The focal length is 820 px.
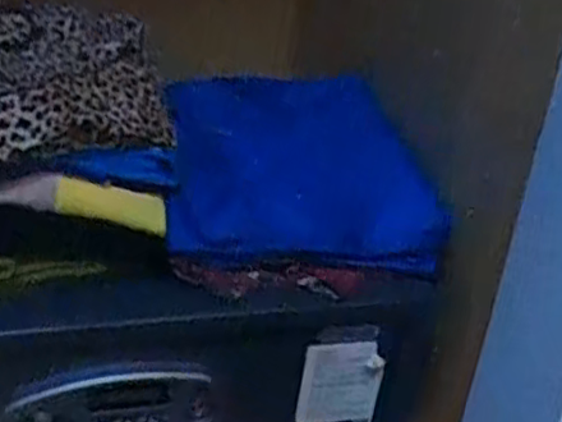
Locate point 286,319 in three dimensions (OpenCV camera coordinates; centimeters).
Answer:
(0.4, 8.1, 61.4)

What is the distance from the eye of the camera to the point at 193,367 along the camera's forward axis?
0.608m

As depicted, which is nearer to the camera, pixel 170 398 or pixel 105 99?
pixel 105 99

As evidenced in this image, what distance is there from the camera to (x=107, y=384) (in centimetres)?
59.0

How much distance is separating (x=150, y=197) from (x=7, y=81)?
5.14 inches

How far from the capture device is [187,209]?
60.6cm

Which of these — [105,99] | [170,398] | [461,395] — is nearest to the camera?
[105,99]

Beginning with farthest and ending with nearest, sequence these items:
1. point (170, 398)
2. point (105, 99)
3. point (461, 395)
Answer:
point (461, 395), point (170, 398), point (105, 99)

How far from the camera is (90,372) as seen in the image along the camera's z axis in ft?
1.916

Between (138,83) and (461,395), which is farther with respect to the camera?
(461,395)

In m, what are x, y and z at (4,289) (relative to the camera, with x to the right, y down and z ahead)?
(-0.194, 0.055, 0.558)

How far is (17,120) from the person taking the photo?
0.515m

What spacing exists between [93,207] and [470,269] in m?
0.287

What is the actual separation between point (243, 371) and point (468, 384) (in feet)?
0.601

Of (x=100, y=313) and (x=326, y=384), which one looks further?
(x=326, y=384)

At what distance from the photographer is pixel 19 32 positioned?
551 millimetres

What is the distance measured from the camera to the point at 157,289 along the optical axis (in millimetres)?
591

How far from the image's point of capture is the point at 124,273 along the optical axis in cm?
58.4

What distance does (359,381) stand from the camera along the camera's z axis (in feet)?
2.171

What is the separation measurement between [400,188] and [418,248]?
0.189 ft

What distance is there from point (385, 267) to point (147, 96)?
22.1cm

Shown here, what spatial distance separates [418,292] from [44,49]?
332mm

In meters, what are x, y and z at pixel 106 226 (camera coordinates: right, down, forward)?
(-0.124, 0.011, 0.575)
